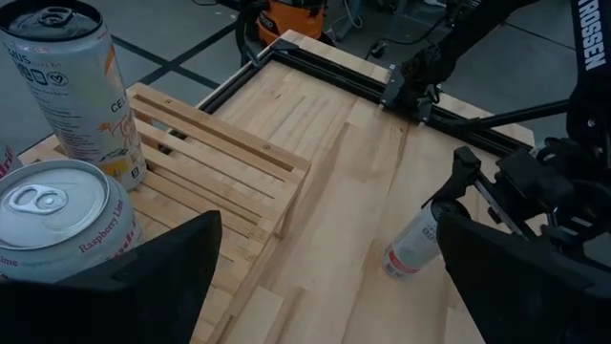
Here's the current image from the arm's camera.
> If I'm looking through this camera, how far away is the point at 326,212?
54.1 cm
> What is the depth value of the point at 295,142?
63.3 cm
> Is the point at 404,270 nearer to the camera than the point at 343,172, or the other way round?
The point at 404,270
